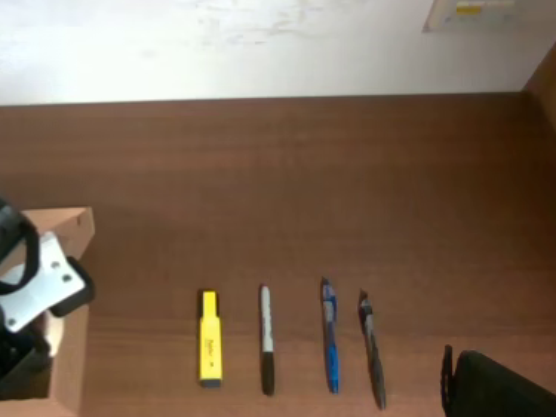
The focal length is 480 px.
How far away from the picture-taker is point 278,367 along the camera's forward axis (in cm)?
58.6

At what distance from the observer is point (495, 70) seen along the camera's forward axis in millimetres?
841

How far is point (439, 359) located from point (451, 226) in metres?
0.20

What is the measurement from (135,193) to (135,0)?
0.28 meters

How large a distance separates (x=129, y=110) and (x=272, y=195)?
0.951 ft

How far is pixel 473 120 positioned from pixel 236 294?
50.2 centimetres

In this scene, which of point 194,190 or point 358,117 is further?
point 358,117

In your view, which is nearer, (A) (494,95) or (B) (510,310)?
(B) (510,310)

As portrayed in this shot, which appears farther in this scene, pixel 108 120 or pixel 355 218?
pixel 108 120

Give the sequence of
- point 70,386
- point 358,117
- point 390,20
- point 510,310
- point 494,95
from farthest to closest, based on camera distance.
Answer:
point 494,95
point 358,117
point 390,20
point 510,310
point 70,386

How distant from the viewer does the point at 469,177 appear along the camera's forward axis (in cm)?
77.2

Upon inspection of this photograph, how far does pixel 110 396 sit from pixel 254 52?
1.737 feet

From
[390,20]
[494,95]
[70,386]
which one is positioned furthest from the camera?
[494,95]

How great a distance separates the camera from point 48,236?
0.40 meters

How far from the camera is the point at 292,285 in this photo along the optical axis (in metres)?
0.64

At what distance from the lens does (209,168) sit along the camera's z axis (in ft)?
2.42

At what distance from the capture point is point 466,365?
3.72 inches

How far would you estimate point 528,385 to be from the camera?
8.2 centimetres

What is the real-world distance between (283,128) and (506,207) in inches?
13.77

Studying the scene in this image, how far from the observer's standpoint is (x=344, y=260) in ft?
2.21

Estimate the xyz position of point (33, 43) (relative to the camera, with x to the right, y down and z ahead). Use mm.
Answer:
(-370, -250, 679)

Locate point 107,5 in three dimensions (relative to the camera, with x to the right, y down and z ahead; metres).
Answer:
(-0.241, -0.287, 0.646)

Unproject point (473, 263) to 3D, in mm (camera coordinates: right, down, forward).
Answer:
(261, 74, 690)
